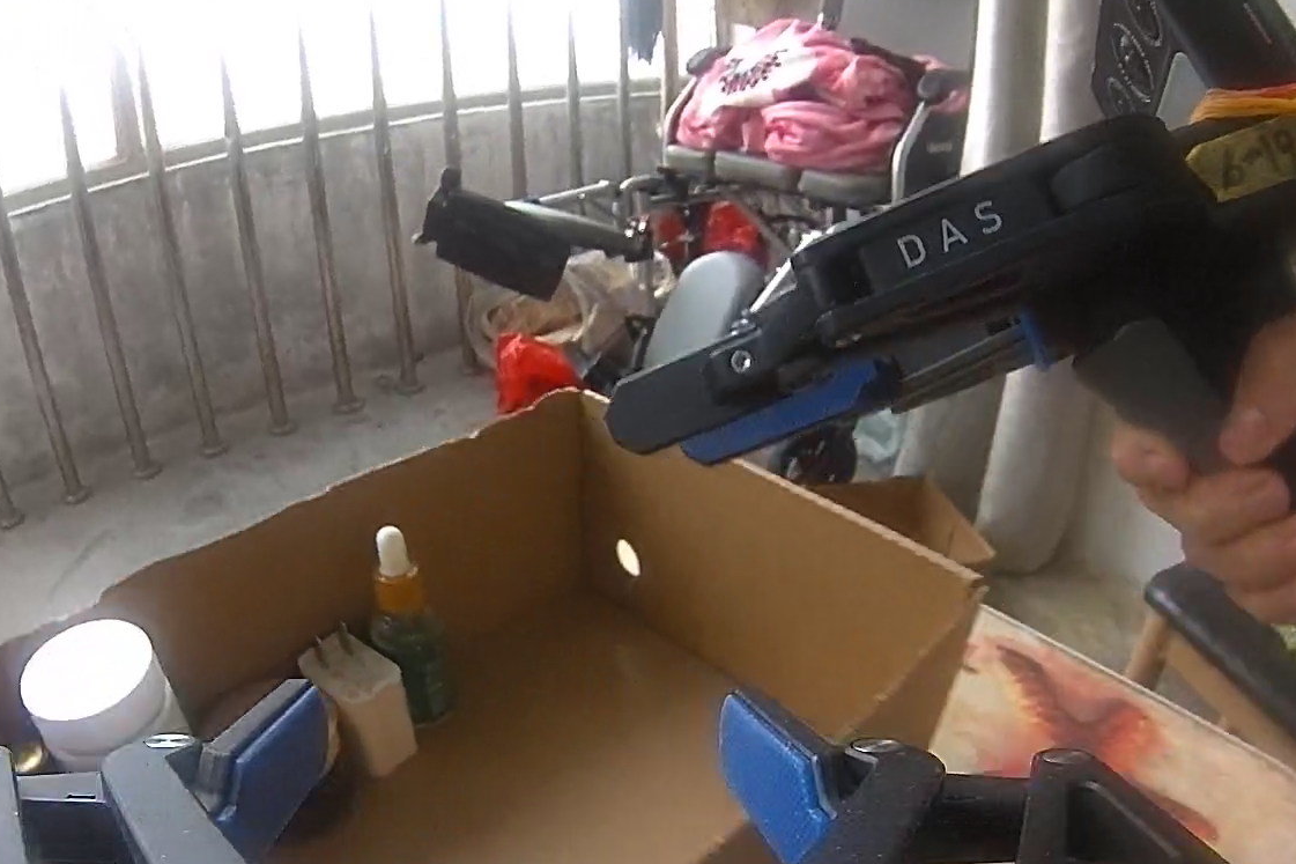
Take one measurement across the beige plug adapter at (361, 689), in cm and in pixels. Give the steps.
True size ≈ 6.4 cm
Edges: (328, 636), (405, 761)
Size in pixels = √((405 - 328)² + (761 - 636)²) = 147 px
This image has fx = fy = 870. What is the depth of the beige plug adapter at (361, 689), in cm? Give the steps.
Depth = focal length × true size / size in pixels = 870 × 6.4 / 147 = 37.9 cm
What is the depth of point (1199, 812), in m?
0.294
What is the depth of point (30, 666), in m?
0.274
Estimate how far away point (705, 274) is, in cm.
112.8
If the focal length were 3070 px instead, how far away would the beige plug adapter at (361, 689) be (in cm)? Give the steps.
Depth = focal length × true size / size in pixels = 3070 × 6.4 / 147 = 133.7 cm
